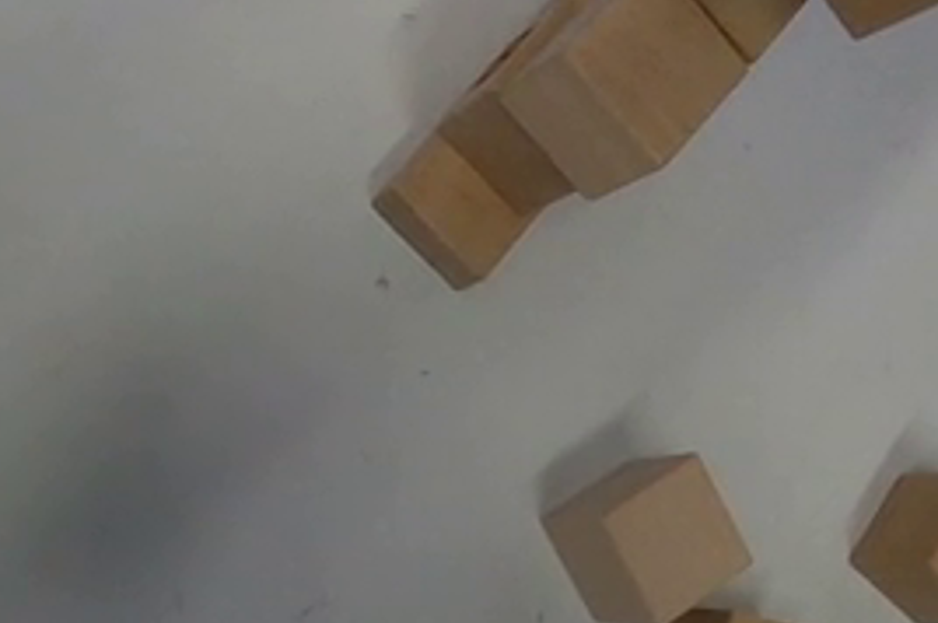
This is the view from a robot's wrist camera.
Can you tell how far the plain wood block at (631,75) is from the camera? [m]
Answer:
0.258 meters
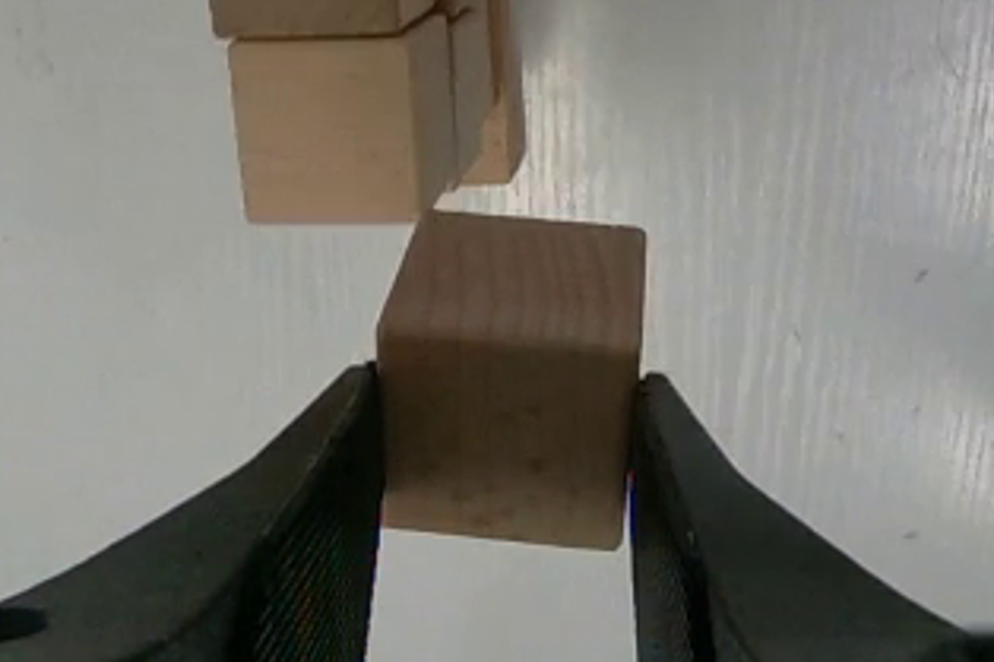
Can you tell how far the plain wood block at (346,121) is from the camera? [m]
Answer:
0.194 meters
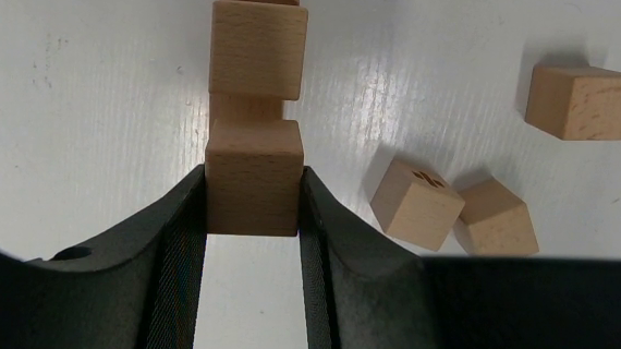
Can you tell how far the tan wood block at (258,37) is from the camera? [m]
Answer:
0.133 meters
